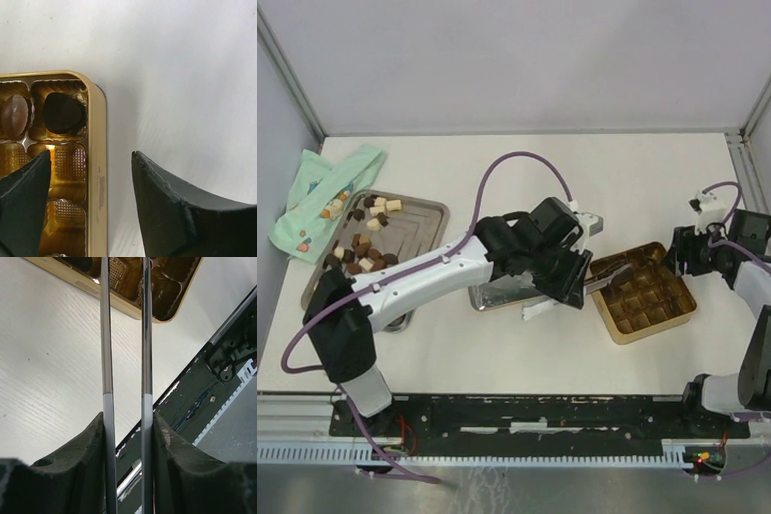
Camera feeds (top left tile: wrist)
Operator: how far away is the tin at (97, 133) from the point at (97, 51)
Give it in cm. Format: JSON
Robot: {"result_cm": 8.0}
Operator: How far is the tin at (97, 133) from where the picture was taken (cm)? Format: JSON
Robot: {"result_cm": 16.4}
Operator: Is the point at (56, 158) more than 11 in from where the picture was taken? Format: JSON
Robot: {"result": false}
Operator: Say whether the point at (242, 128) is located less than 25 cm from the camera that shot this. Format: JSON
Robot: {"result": true}
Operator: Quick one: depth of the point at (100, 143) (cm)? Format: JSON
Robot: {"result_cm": 17.6}
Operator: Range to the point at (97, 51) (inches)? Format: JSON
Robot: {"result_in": 7.9}
